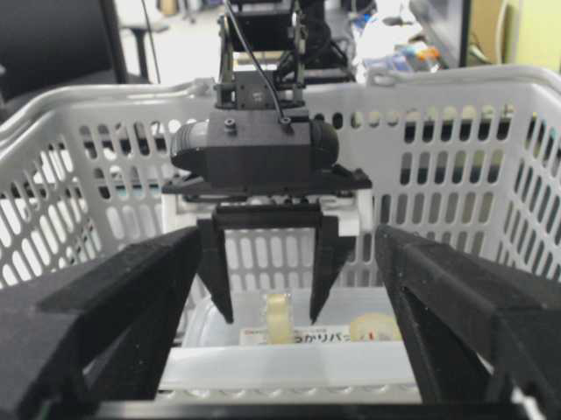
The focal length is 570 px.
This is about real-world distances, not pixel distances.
[INFO] point column 60, row 256–point column 231, row 101 distance: 18.5 centimetres
[INFO] depth order point column 231, row 101 vs point column 124, row 320 - farther: point column 231, row 101
[INFO] point column 240, row 171 depth (from camera): 28.7 centimetres
[INFO] point column 126, row 101 range from camera: 40.9 centimetres
